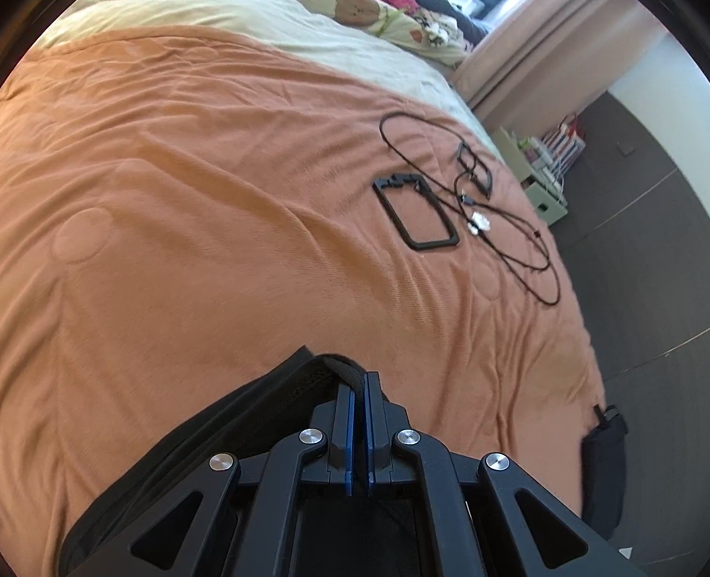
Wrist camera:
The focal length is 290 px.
Prompt: How much greater is the camera distance to the spot at (453, 164) than to the spot at (301, 298)?
Response: 21.4 cm.

Prompt: Determine whether the spot at (583, 268) is positioned at a distance of less than 200 cm from the camera.
Response: Yes.

Prompt: How far back from the lens is the spot at (394, 113)?
Response: 42.6 cm.

